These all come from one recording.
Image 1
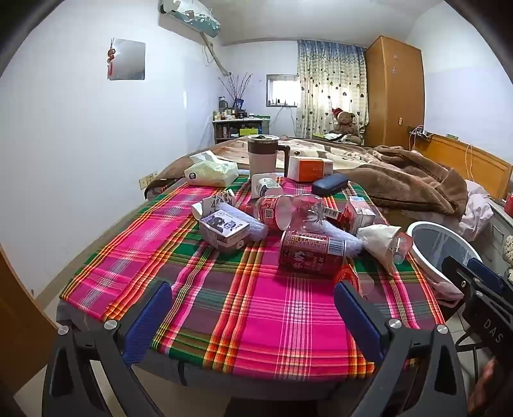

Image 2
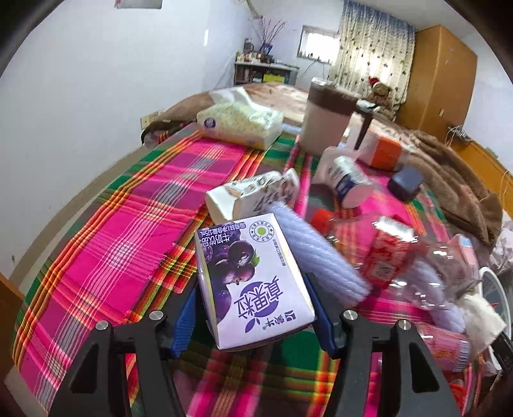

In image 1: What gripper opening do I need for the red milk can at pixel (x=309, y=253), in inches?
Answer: 2.0
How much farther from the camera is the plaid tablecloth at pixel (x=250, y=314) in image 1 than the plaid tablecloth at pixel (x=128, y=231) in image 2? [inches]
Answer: 1.3
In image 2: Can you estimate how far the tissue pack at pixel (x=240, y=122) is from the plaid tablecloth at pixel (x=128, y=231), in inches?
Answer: 9.2
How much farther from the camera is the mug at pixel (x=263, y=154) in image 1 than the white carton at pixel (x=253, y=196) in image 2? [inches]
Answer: 14.0
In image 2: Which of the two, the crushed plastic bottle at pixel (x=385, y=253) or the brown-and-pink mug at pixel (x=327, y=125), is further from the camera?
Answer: brown-and-pink mug
